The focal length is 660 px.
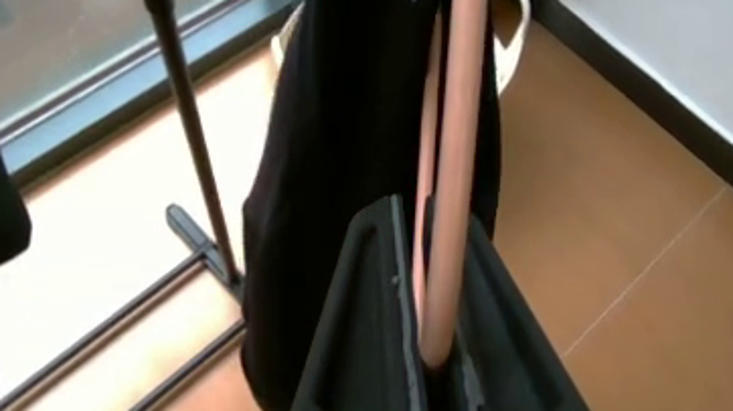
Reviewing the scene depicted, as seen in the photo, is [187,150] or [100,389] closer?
[100,389]

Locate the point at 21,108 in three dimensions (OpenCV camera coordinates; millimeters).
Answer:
(-724, -203, 1382)

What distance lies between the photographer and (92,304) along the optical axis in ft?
4.07

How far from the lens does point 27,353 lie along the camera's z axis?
3.884 feet

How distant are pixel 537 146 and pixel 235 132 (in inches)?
26.63

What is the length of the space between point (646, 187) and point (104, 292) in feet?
3.83

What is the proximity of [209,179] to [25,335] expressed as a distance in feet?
1.96

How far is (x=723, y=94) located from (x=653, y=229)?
0.31 metres

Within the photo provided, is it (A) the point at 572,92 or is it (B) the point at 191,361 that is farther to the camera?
(A) the point at 572,92

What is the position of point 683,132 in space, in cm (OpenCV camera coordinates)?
(71.6, -16.4, 149.8)

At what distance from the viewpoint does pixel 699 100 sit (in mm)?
1433

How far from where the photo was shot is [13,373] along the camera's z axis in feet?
3.81

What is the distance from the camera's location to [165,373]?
118.5cm

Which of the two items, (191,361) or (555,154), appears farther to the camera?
(555,154)

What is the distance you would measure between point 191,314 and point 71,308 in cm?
22.6

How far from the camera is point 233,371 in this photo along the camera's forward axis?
1198 millimetres

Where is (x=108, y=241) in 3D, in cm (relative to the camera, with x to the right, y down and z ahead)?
(-51.8, 7.3, 130.9)

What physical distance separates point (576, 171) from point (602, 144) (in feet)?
0.34

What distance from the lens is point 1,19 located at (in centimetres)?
122.0

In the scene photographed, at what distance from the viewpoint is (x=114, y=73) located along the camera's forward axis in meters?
1.46

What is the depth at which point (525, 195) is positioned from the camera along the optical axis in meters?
1.44
